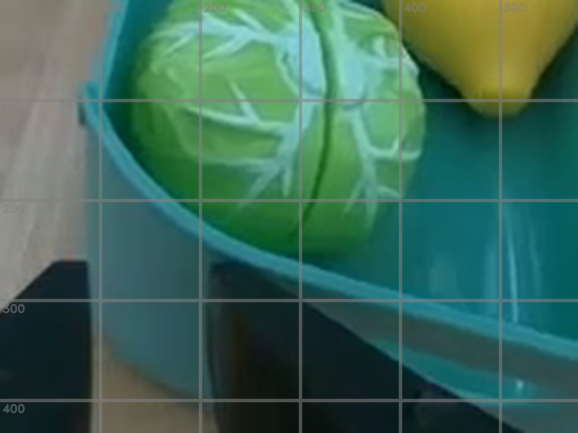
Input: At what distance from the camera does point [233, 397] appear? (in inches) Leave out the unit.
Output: 3.8
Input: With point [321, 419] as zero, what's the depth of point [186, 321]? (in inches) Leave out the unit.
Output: 2.2
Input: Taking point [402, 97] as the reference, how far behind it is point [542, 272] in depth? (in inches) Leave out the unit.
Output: 1.5
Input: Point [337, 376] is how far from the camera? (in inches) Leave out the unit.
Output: 3.2
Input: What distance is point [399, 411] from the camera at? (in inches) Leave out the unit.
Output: 3.0
